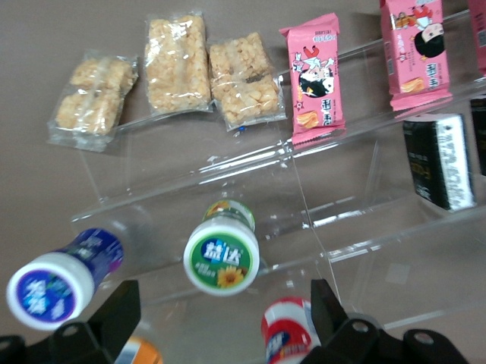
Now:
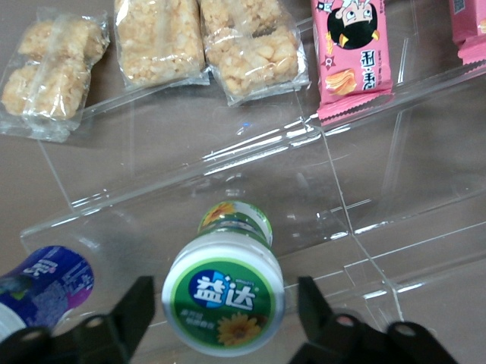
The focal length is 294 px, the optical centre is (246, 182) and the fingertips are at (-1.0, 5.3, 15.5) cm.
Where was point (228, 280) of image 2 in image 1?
[225, 245]
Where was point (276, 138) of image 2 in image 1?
[261, 156]
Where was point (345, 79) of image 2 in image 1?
[310, 117]
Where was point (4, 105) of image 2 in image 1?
[57, 122]
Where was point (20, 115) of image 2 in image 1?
[70, 131]
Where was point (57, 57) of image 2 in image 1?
[100, 88]
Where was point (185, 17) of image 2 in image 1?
[198, 65]
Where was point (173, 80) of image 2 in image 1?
[187, 110]
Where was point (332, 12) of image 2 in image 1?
[302, 72]
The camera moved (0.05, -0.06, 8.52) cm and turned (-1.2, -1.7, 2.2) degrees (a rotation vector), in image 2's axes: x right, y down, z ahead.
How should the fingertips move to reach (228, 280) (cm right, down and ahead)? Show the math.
In image 1: (225, 245)
Lens distortion: small
Without the rotation = (225, 245) rotated by (1.2, 1.7, -2.2) degrees = (236, 239)
Shift in y = 239 − 280 = -41 px
Pixels from centre = 239 − 182 = 57 px
Depth = (focal length × move down − pixels from centre × move ahead) / shift = (294 × (-0.06) − 57 × 8.52) / (-41) = (-17.64 − 485.64) / (-41) = -503.28 / (-41) = 12.3 cm
Right of the camera = (x − centre x) × depth / focal length = (228 − 246) × 12.3 / 294 = -0.8 cm
Down from the camera = (y − centre y) × depth / focal length = (280 − 182) × 12.3 / 294 = 4.1 cm
Offset = (right, down, depth) − fingertips = (-0.8, 4.1, 12.3) − (-1.0, 5.3, 15.5) = (0.2, -1.2, -3.2) cm
Would closing now pinch that exact spot? maybe
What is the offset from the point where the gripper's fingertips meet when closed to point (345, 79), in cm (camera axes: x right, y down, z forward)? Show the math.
In image 1: (310, 117)
Lens distortion: small
Without the rotation = (310, 117) rotated by (1.2, 1.7, -2.2) degrees = (317, 107)
Shift in x = 317 − 345 = -28 px
Pixels from centre = 317 − 246 = 71 px
Depth = (focal length × move right − pixels from centre × move ahead) / shift = (294 × 0.05 − 71 × 8.52) / (-28) = (14.7 − 604.92) / (-28) = -590.22 / (-28) = 21.1 cm
Right of the camera = (x − centre x) × depth / focal length = (345 − 246) × 21.1 / 294 = 7.1 cm
Down from the camera = (y − centre y) × depth / focal length = (79 − 182) × 21.1 / 294 = -7.4 cm
Offset = (right, down, depth) − fingertips = (7.1, -7.4, 21.1) − (-1.0, 5.3, 15.5) = (8.1, -12.7, 5.6) cm
Would closing now pinch that exact spot? no
